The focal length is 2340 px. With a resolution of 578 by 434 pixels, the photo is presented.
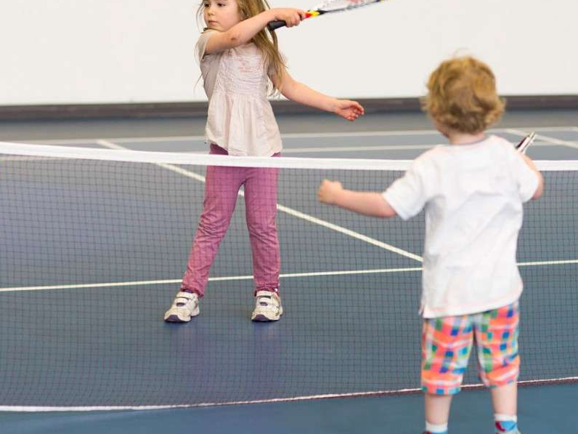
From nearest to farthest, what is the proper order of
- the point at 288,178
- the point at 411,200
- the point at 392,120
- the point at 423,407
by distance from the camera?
the point at 411,200
the point at 423,407
the point at 288,178
the point at 392,120

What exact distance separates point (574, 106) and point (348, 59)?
3.40 metres

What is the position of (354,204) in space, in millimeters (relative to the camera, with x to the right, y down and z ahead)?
(177, -33, 6290)

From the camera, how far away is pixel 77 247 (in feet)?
42.8

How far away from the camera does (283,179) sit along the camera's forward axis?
58.0 feet

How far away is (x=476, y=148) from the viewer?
6.49 metres

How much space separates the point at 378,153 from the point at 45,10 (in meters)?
6.05

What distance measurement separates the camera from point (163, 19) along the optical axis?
2726 cm

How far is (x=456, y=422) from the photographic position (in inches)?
299

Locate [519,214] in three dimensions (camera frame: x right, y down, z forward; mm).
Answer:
(659, -6, 6671)

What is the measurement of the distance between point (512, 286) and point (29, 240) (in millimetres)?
7172

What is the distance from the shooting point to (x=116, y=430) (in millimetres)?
7429

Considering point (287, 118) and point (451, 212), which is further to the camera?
point (287, 118)

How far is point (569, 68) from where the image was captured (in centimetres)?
3024

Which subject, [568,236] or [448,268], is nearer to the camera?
[448,268]

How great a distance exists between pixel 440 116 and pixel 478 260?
42 cm

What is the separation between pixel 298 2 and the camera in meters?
28.2

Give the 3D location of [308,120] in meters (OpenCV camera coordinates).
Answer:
(0.23, -1.13, 27.35)

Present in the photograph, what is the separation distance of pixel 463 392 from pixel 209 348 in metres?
1.35

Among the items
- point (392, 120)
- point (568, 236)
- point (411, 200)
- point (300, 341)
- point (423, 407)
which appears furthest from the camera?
point (392, 120)

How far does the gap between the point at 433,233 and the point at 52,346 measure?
2.99 metres

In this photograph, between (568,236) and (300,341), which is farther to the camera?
(568,236)

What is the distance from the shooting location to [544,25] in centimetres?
2993
